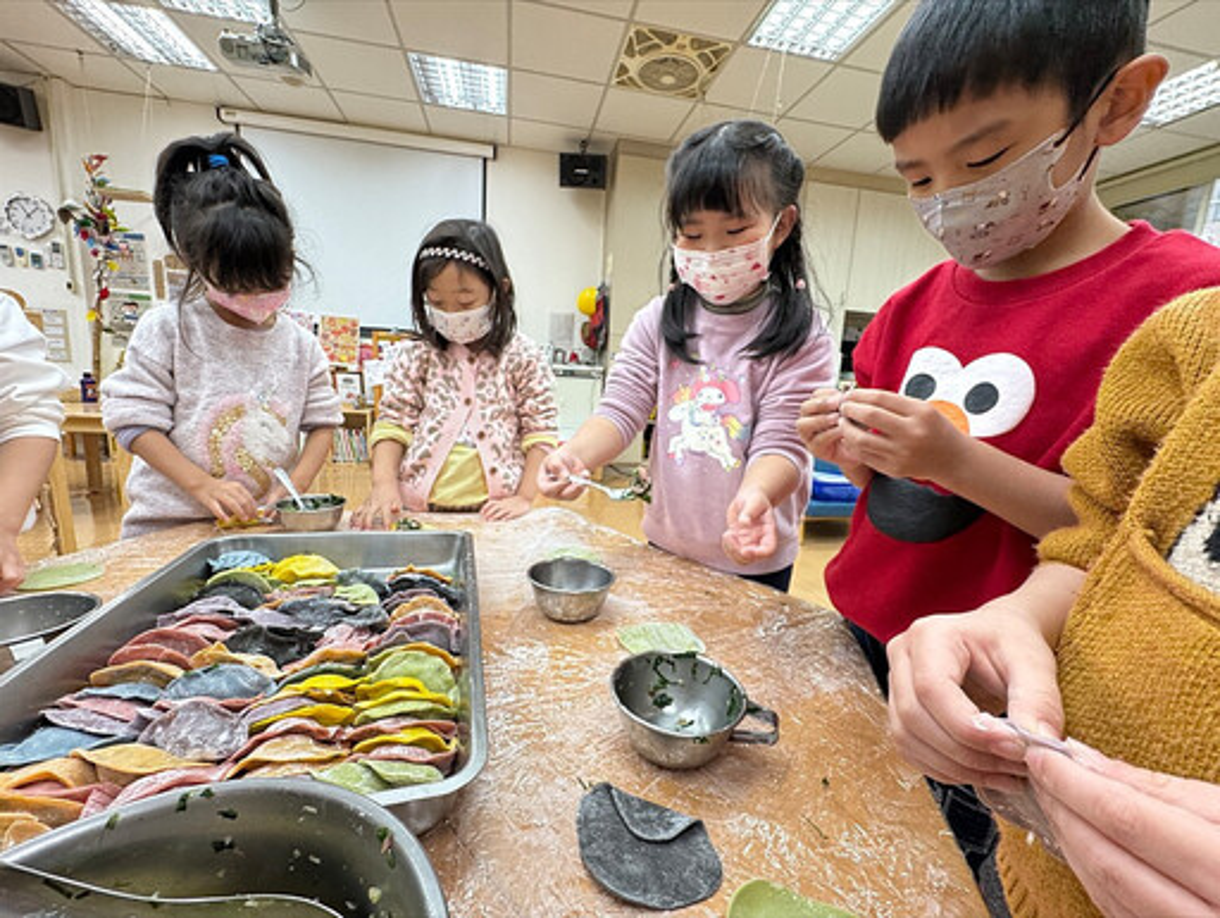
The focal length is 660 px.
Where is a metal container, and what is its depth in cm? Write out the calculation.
Position in the image: (685, 709)
Edges: (611, 685), (777, 735)
Span in pixels = √((777 − 611)² + (735 − 685)²) = 173 px
Real span ≈ 13.1 cm
Distance = focal length × real span ÷ span in pixels = 660 × 13.1 ÷ 173 = 50.0 cm
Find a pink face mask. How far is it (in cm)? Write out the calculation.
Position in the image: (251, 301)
Edges: (208, 299), (287, 301)
Span in pixels = √((287 − 208)² + (301 − 299)²) = 79 px
Real span ≈ 10.2 cm
Distance = focal length × real span ÷ span in pixels = 660 × 10.2 ÷ 79 = 85.2 cm
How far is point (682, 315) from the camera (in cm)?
86.3
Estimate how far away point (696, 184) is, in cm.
71.1
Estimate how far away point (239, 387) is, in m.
0.905
